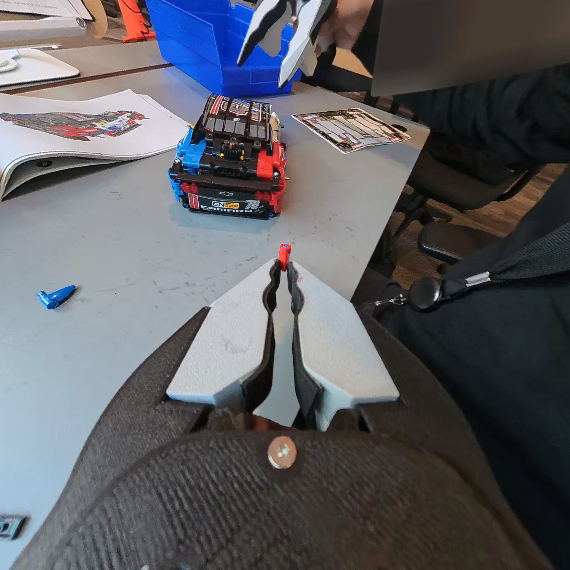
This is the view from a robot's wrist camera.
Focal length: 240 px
From the look of it, point [52, 80] is 41 cm from the camera.
From the look of it, point [11, 566] is 11 cm from the camera.
From the look of it, point [51, 50] is 49 cm from the camera.
From the look of it, point [297, 459] is 5 cm from the camera.
From the look of it, point [391, 137] is 48 cm from the camera.
